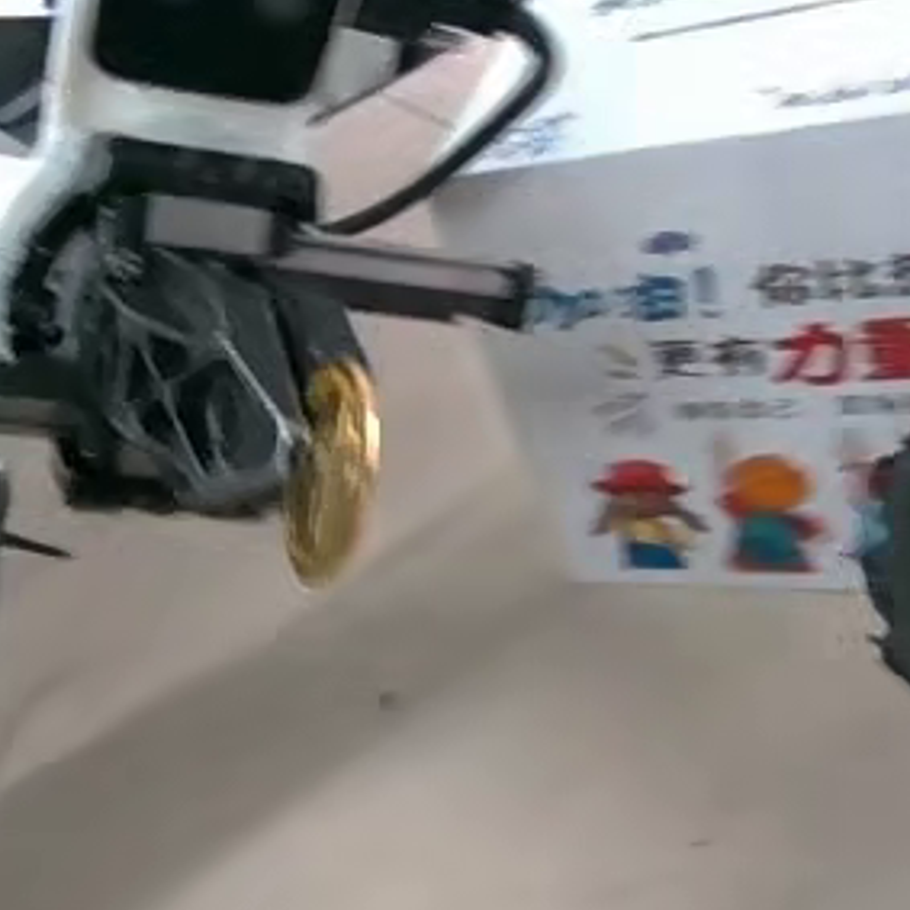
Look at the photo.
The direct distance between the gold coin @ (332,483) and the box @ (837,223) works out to 5 in.
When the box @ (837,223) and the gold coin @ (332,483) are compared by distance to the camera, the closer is the gold coin.
